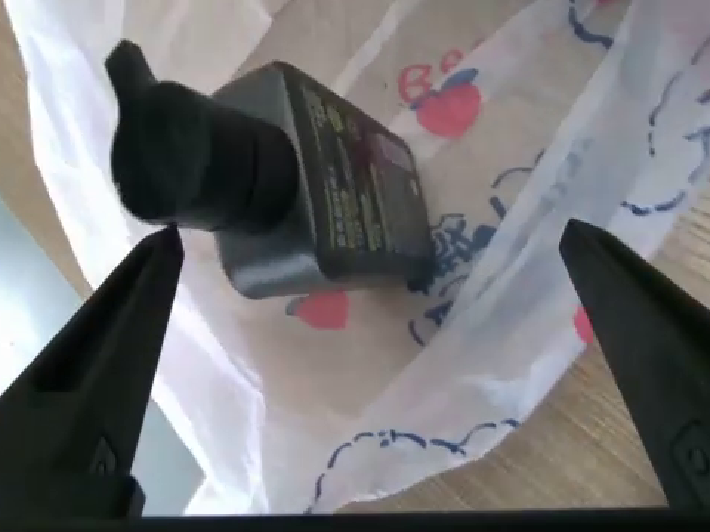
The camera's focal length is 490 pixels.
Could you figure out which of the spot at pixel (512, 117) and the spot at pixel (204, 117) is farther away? The spot at pixel (512, 117).
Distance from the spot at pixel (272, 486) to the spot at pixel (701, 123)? 16.6 centimetres.
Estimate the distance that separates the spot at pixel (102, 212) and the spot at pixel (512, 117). 15.7 centimetres.
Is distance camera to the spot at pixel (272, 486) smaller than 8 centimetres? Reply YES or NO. NO.
